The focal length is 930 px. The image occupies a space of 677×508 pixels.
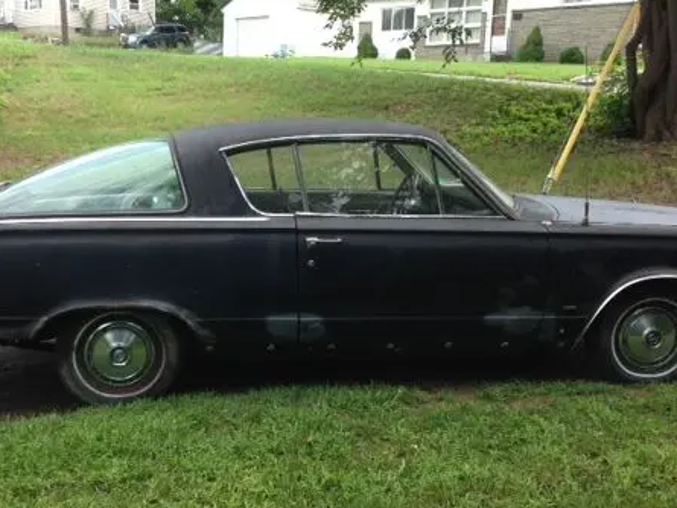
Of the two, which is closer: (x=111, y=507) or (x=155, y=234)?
(x=111, y=507)

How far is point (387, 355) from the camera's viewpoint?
475 cm

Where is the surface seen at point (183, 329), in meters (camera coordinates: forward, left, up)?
(4.59, 0.77, -0.37)

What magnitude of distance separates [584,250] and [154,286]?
7.15ft

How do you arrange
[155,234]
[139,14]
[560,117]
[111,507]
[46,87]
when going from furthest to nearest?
[139,14], [46,87], [560,117], [155,234], [111,507]

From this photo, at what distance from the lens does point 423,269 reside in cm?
465

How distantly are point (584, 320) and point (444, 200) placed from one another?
96 centimetres

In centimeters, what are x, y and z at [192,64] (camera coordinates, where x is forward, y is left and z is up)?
(2325, 365, 473)

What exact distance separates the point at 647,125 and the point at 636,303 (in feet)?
27.1

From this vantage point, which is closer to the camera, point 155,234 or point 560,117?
point 155,234

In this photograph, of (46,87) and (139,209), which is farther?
(46,87)

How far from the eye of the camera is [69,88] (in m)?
19.0

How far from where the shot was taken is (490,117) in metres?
14.6

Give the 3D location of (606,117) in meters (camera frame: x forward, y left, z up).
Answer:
(13.22, -3.76, 1.91)

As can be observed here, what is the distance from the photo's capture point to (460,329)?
474 cm

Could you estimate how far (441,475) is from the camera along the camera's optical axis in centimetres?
365

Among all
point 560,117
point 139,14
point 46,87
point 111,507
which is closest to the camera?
point 111,507

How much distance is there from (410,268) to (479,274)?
36 cm

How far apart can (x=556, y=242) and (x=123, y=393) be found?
2.31 metres

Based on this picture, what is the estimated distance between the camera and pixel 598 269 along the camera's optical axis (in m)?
4.80

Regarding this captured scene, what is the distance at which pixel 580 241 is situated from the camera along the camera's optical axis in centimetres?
479

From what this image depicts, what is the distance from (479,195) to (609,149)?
796 cm

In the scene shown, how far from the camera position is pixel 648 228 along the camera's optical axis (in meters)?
4.89
